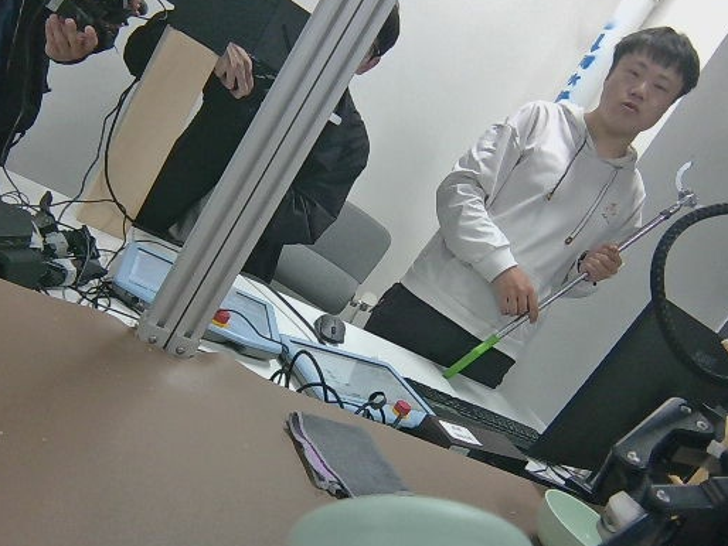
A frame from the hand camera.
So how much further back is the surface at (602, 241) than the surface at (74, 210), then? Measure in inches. ~22.2 in
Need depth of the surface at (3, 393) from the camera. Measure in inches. ~20.1 in
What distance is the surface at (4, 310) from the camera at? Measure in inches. ~24.4 in
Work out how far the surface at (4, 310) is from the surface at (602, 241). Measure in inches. ~61.5 in
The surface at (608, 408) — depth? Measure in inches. ~42.6 in
